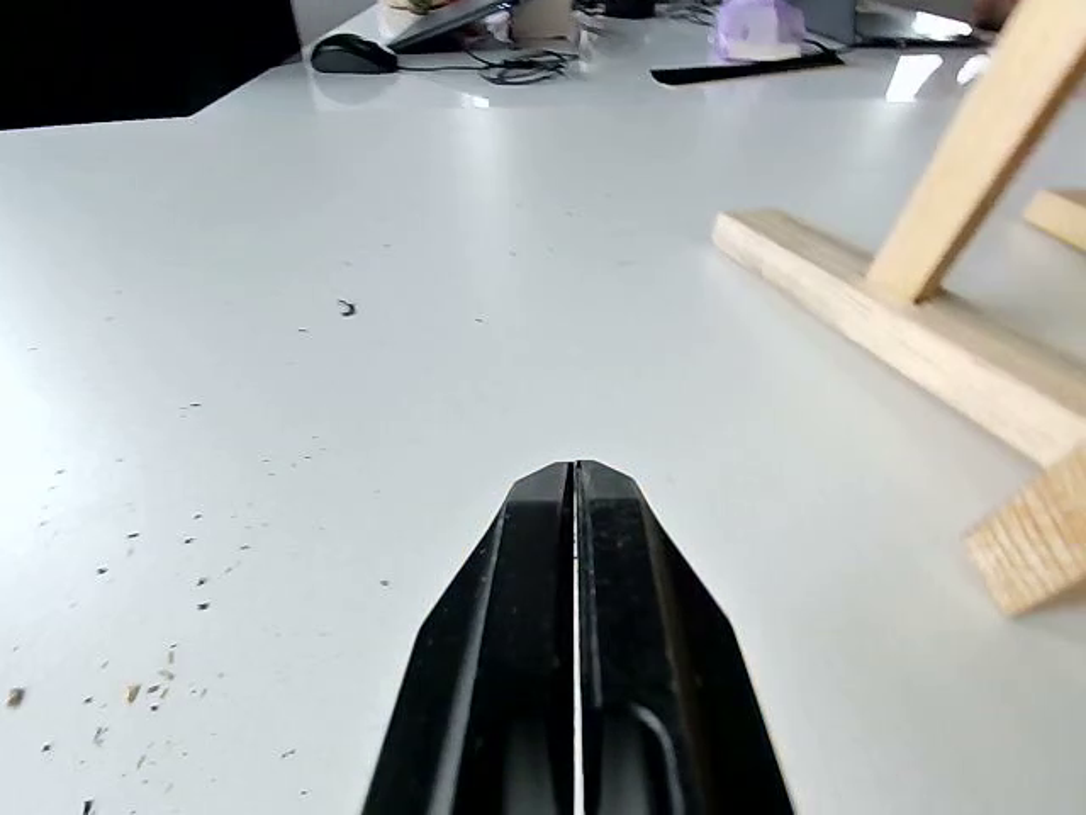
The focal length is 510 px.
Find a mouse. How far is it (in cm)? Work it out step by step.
Location: (352, 53)
Edges: (311, 53), (392, 53)
Apparent size = 392 − 311 = 81 px
True size ≈ 9.8 cm
Depth = focal length × true size ÷ apparent size = 510 × 9.8 ÷ 81 = 61.7 cm
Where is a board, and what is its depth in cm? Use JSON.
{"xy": [883, 306], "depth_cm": 21.6}
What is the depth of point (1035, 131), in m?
0.17
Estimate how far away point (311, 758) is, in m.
0.12
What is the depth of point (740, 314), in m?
0.24
